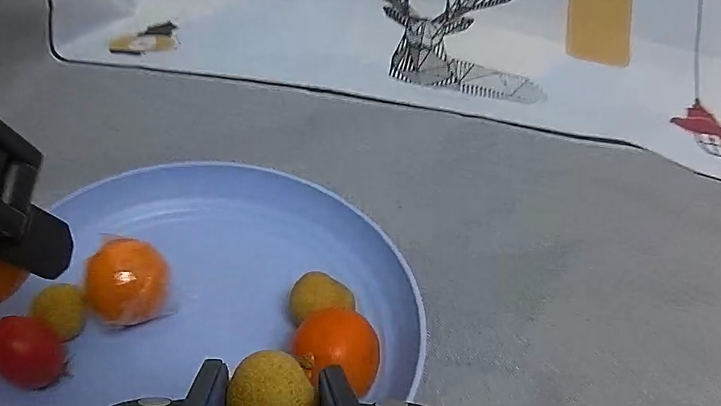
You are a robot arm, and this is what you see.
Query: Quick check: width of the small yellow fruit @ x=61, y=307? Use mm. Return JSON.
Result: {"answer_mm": 24}
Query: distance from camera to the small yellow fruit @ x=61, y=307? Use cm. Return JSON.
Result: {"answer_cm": 24.2}
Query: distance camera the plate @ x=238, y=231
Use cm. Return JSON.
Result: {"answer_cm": 30.1}
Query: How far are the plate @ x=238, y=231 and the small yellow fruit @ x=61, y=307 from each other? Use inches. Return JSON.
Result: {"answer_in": 3.9}
